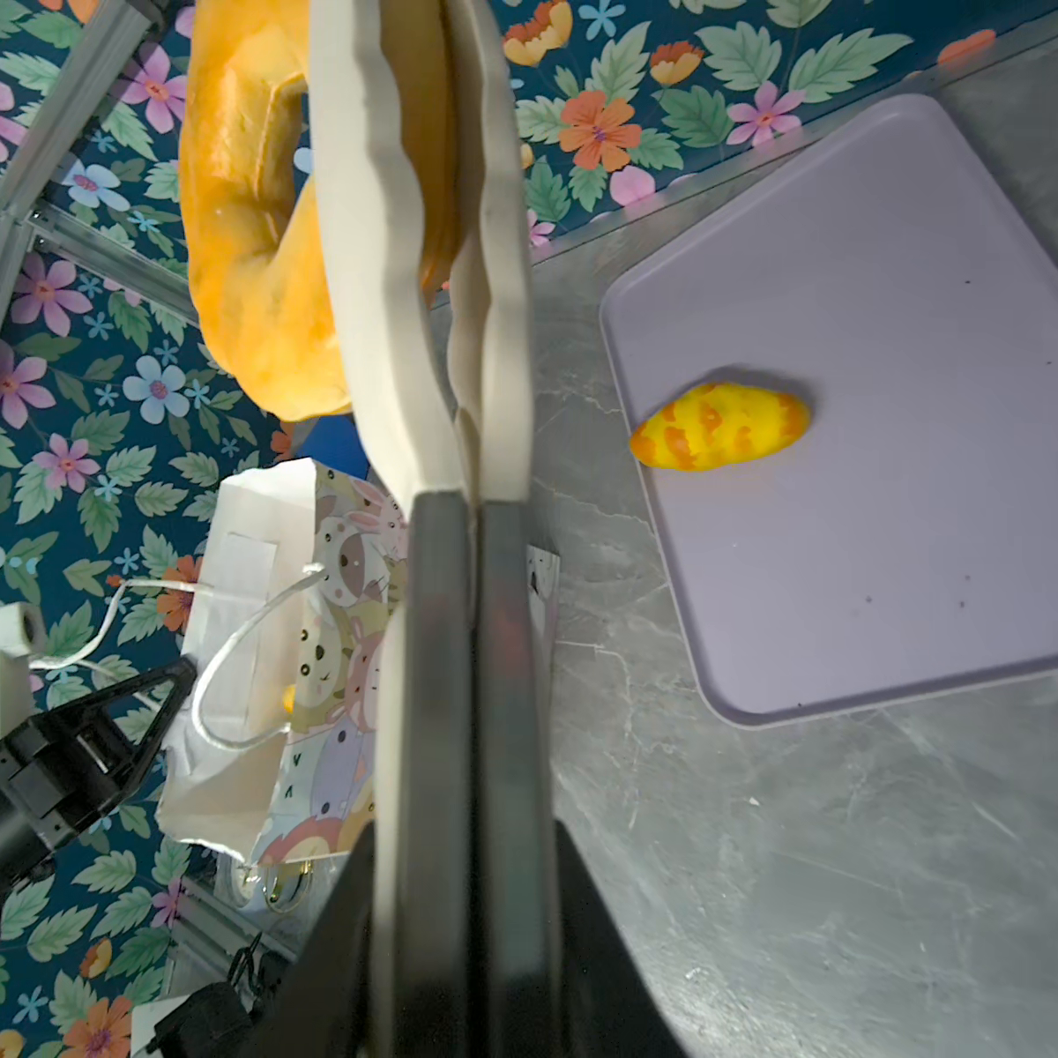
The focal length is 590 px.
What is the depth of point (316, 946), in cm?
6.5
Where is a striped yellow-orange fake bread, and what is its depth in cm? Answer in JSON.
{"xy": [724, 424], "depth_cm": 43.0}
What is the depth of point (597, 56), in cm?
47.6
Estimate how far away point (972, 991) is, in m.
0.310
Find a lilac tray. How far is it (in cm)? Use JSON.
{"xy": [988, 531], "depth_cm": 34.7}
